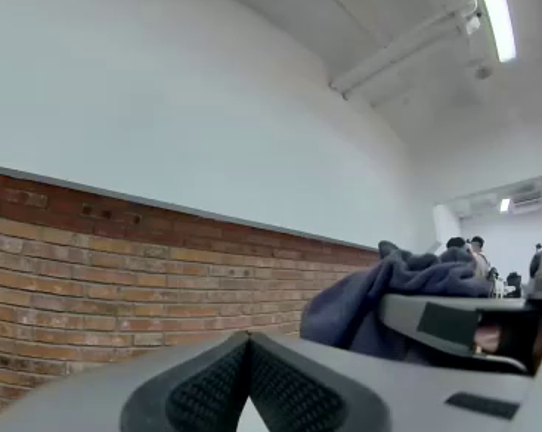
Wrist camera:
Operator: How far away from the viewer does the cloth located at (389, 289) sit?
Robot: It's 15.0 cm away.
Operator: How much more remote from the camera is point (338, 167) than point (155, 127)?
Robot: That's about 81.3 cm.
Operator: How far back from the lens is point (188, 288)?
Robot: The depth is 87.3 cm.
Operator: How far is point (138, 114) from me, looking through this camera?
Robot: 73.5 cm, roughly.
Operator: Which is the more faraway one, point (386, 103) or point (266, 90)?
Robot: Point (386, 103) is further.
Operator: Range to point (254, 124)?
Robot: About 112.6 cm.
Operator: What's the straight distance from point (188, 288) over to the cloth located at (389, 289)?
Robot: roughly 88.1 cm
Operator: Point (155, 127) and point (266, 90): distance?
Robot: approx 76.3 cm
